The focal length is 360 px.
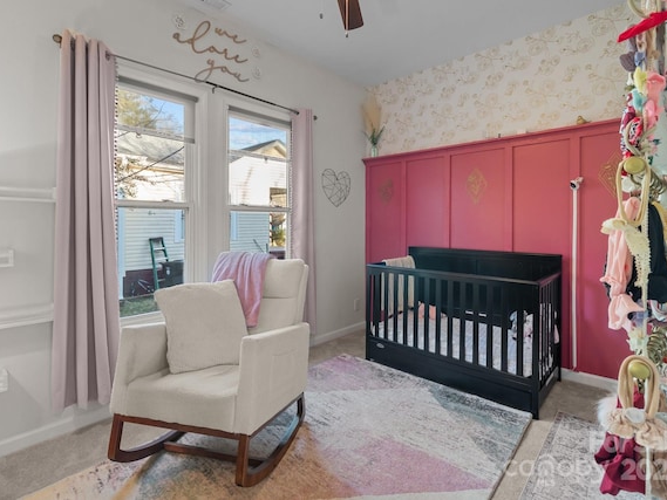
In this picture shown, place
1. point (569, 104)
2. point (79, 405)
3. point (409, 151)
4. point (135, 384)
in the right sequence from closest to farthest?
1. point (135, 384)
2. point (79, 405)
3. point (569, 104)
4. point (409, 151)

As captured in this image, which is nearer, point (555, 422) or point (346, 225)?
point (555, 422)

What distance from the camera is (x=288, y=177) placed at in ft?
11.0

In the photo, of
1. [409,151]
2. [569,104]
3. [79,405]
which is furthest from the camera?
[409,151]

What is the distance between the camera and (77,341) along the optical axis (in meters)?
2.00

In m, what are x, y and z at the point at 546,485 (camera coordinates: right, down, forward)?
(0.94, 1.04, 1.56)

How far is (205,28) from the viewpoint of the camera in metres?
2.63

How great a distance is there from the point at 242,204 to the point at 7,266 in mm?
1569

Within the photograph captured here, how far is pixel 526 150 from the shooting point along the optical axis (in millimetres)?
2865

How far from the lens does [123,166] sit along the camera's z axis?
2.39 metres

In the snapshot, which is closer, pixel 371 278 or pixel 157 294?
pixel 157 294

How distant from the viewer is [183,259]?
2699 millimetres

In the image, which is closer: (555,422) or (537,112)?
(555,422)

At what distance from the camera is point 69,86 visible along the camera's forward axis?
197cm

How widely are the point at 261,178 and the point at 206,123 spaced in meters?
0.68

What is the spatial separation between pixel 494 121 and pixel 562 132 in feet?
1.95

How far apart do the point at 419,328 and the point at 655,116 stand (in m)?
2.50

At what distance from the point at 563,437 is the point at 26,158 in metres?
3.26

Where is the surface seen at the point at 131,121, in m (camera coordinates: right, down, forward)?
(-1.36, -0.87, 2.40)

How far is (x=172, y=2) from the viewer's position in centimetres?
246

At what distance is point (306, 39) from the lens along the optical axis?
9.76 feet

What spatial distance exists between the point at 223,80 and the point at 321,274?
1.92 metres

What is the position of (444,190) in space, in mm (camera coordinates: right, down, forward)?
(1054, -565, 3356)
